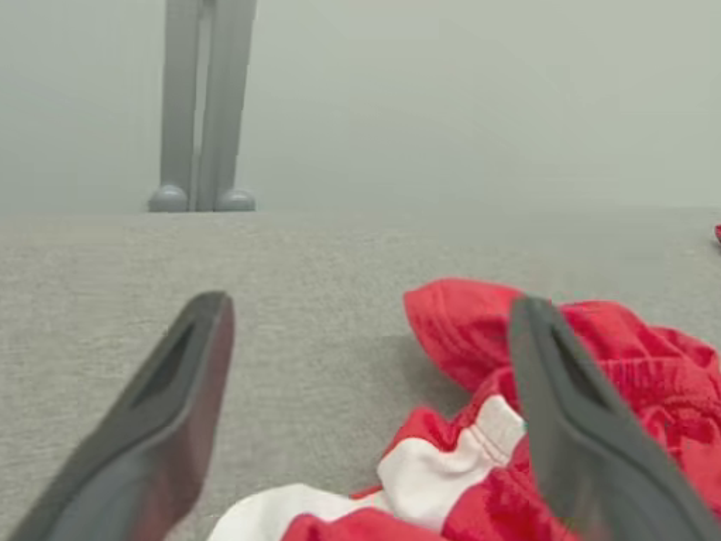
[INFO] point (167, 264)/point (635, 122) farther from lens: Point (635, 122).
[INFO] point (82, 229)/point (397, 143) farther from lens: Point (397, 143).
[INFO] point (357, 403)/point (88, 472) farther from lens: Point (357, 403).
[INFO] point (376, 400) depth from viewpoint: 0.29 metres.
[INFO] point (88, 472) ↔ point (635, 122) distance: 0.96 metres.
[INFO] point (167, 264)–point (357, 403) distance: 0.13 metres.
